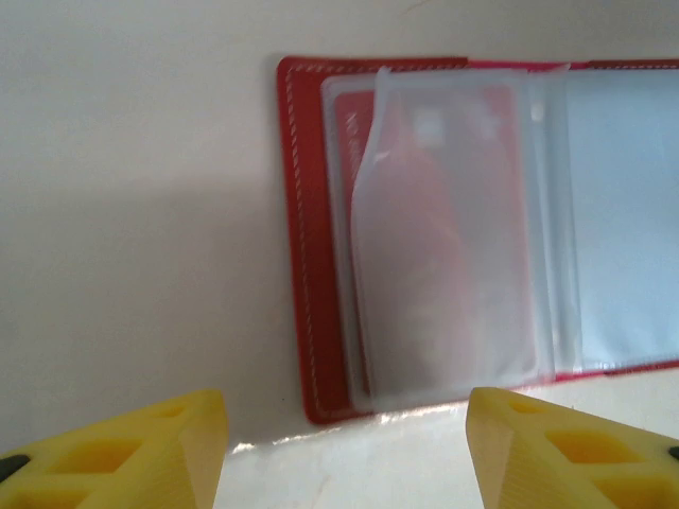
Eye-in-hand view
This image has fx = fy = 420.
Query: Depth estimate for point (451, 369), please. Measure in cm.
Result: 13.0 cm
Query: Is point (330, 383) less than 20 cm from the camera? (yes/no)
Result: Yes
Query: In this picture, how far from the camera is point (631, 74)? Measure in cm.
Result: 14.0 cm
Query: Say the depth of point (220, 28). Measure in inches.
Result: 4.6 in
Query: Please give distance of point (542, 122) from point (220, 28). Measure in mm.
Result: 104 mm
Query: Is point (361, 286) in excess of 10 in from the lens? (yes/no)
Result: No
